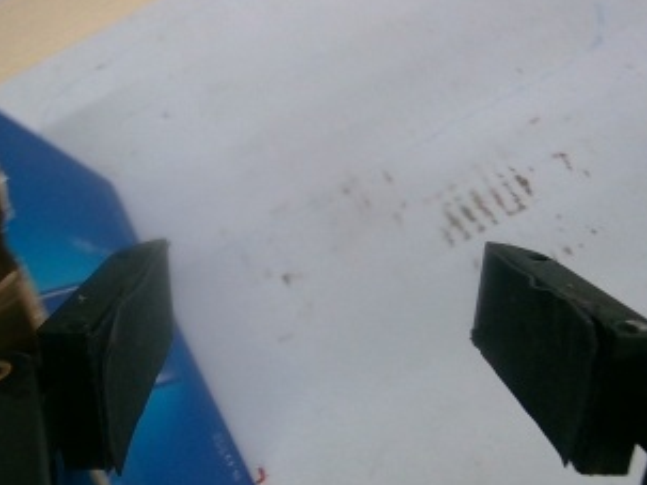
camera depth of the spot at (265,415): 32cm.
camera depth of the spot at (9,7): 37cm.
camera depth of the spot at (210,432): 29cm.
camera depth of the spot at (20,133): 22cm.
